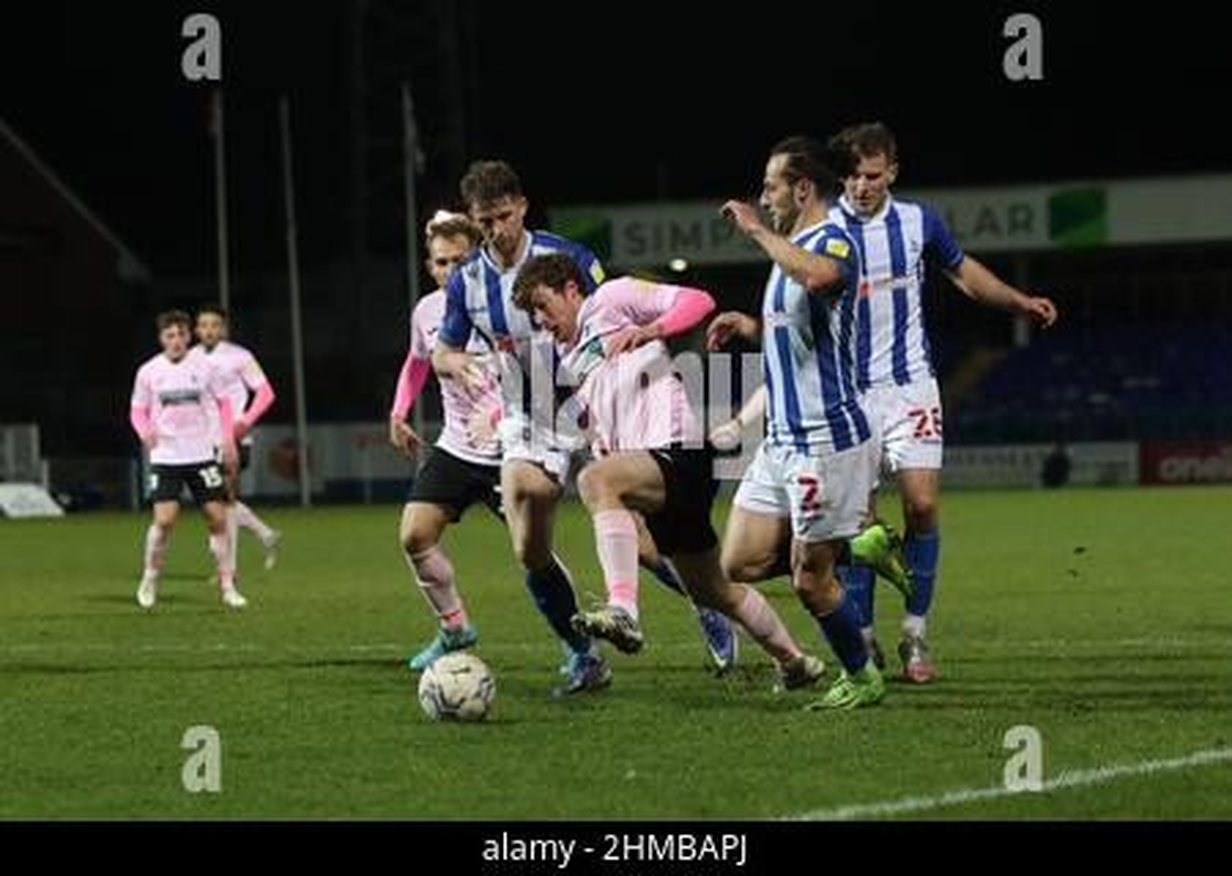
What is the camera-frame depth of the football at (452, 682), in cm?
1753.1
